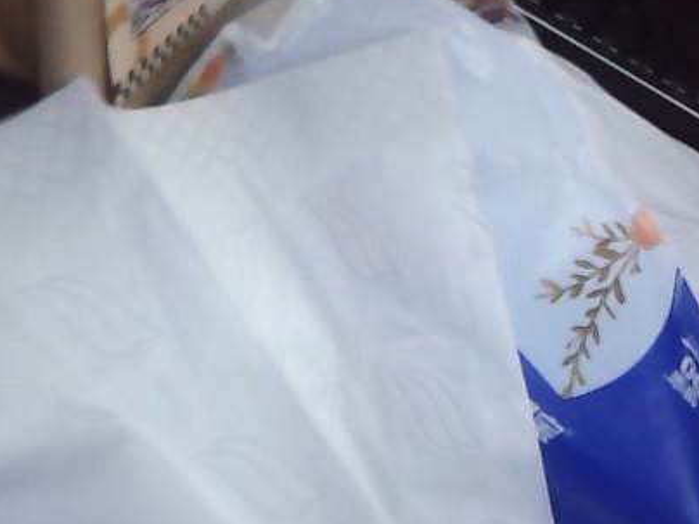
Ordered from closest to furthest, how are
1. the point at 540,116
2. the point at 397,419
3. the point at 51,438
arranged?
the point at 51,438 → the point at 397,419 → the point at 540,116

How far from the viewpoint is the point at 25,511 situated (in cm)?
14.4

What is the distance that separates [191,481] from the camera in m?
0.159

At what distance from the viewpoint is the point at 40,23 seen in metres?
0.147

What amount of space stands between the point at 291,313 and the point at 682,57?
11.71 inches

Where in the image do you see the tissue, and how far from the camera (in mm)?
(94, 386), 157 mm

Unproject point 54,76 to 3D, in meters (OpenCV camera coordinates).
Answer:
(-0.059, -0.037, 0.155)

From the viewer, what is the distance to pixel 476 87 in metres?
0.192

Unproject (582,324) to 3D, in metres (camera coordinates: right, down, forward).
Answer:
(0.054, 0.014, 0.184)

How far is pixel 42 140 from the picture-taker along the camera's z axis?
0.545 feet

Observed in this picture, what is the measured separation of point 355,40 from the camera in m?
0.190

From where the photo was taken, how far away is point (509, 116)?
193 mm

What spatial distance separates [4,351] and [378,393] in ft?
0.257

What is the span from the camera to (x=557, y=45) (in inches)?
14.51

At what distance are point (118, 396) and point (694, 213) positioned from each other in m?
0.148

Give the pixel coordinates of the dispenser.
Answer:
(628, 455)

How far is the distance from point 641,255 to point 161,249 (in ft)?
0.373

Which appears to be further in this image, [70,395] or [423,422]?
[423,422]

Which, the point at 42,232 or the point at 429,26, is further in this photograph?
the point at 429,26
